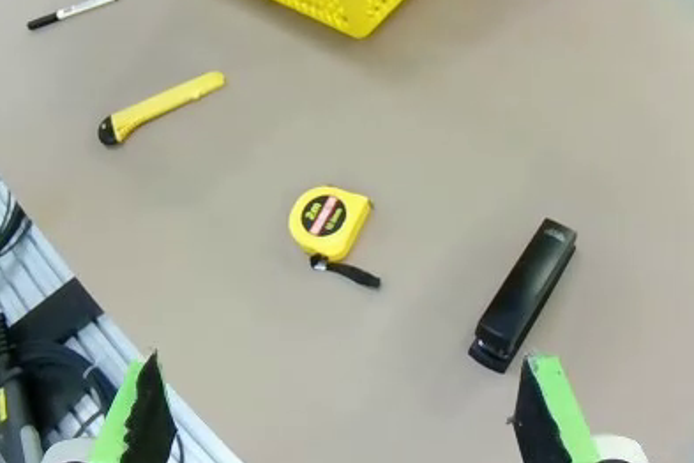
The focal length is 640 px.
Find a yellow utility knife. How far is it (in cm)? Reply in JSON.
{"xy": [133, 117], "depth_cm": 64.4}
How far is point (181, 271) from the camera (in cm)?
55.4
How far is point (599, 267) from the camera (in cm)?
48.0
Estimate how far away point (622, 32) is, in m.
0.590
